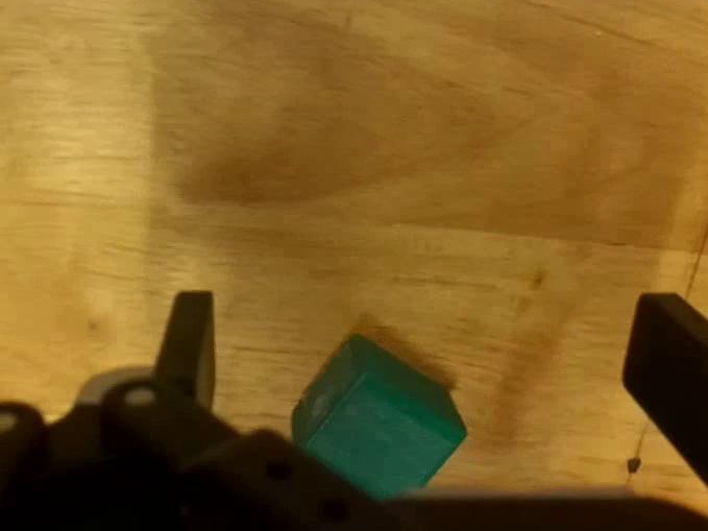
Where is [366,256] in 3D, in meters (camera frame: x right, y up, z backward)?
(0.004, 0.003, -0.248)

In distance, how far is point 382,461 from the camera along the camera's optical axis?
236 mm

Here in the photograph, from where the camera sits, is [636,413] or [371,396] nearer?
[371,396]

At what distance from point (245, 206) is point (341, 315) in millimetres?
48

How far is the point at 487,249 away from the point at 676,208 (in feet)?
0.20

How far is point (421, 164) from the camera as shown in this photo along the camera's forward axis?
24.1cm

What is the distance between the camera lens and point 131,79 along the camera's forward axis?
223 mm

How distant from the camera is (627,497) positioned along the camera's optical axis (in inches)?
3.93

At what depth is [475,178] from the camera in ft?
0.80

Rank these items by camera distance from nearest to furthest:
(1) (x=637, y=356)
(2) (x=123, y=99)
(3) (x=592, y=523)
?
(3) (x=592, y=523), (1) (x=637, y=356), (2) (x=123, y=99)

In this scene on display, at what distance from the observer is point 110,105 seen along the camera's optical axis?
0.22 m

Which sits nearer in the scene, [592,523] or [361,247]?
[592,523]

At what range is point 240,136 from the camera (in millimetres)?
232

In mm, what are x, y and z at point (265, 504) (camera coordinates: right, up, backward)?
(-10, -26, -82)

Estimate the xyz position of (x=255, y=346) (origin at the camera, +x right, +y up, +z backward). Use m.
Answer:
(-0.033, -0.027, -0.254)

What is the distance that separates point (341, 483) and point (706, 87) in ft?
0.67

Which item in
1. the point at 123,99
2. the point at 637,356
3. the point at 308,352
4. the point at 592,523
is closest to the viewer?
the point at 592,523

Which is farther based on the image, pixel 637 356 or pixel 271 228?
pixel 271 228

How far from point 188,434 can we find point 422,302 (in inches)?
6.30

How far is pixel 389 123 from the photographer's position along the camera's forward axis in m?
0.24

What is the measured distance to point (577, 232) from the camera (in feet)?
0.83

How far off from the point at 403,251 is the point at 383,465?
0.07 metres

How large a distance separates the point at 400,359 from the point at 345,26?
10.9cm
